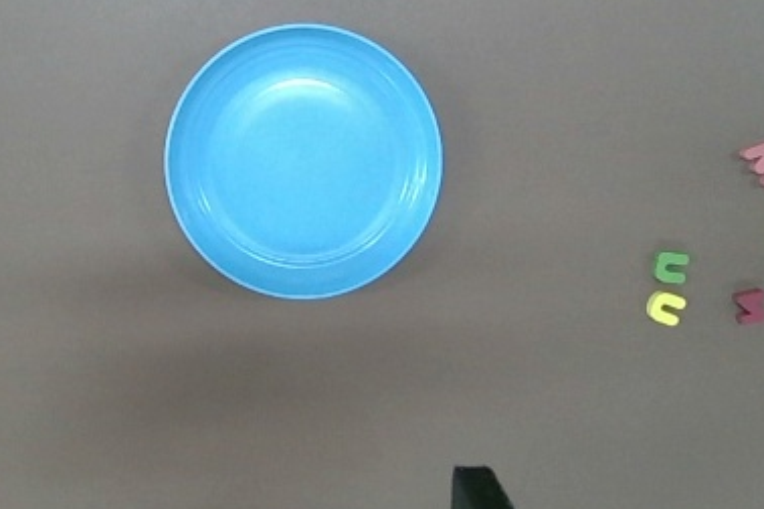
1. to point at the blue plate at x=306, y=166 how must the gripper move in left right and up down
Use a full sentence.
Before approaching the blue plate at x=306, y=166, the arm must first move 1.3 in to the right and 1.7 in up.
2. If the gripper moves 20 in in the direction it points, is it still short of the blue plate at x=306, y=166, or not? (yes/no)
no
